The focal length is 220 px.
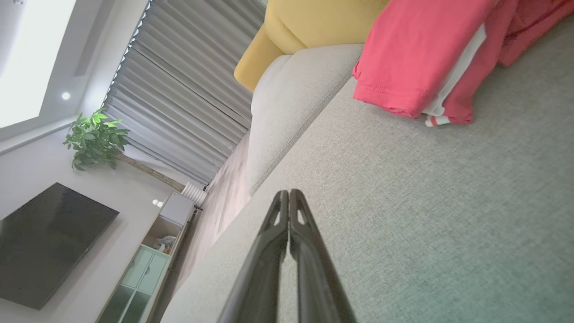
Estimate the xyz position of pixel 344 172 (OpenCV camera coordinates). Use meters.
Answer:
(0.061, -0.007, 0.237)

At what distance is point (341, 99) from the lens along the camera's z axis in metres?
0.37

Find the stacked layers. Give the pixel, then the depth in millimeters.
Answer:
[448, 108], 152 millimeters

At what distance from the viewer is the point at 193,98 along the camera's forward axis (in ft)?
11.34

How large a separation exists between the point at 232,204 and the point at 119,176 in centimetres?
213.2

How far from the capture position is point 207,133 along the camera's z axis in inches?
147.78

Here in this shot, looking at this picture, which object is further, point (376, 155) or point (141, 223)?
point (141, 223)

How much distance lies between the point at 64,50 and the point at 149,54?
96.4 centimetres

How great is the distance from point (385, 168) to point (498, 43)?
0.11 meters

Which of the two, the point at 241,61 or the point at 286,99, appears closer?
the point at 286,99

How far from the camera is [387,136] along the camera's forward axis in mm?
214

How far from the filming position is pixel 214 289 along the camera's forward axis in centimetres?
34.9

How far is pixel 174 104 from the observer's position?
3476 millimetres

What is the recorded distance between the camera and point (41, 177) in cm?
232.7

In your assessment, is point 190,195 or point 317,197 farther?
point 190,195

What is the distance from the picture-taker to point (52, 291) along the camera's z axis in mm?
1686

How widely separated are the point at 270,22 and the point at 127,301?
2.52 metres

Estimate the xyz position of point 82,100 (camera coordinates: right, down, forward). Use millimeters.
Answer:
(-3124, -1198, 3244)
